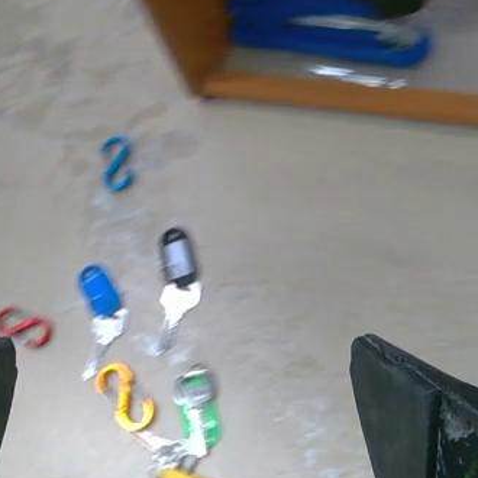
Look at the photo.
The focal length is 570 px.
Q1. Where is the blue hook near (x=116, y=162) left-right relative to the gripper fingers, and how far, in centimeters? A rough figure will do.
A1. I'd say 5 cm left.

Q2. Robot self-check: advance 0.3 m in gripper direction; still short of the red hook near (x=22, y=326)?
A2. no

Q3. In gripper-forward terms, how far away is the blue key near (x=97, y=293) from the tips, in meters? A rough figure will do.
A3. About 0.18 m, forward only.

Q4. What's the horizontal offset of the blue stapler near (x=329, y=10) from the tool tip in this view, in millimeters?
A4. Around 100 mm right.

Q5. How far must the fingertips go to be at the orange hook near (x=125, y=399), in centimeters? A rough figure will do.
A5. Roughly 24 cm.

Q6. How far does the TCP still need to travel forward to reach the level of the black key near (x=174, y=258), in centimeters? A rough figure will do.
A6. Close to 19 cm.

